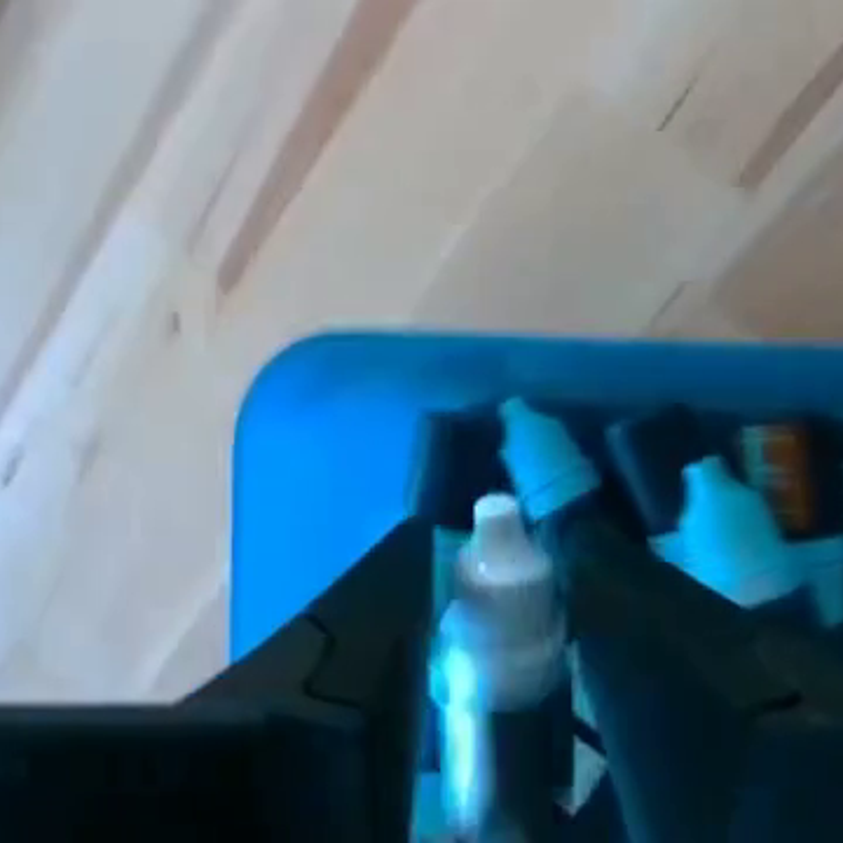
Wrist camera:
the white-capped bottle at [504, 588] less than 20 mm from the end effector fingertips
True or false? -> true
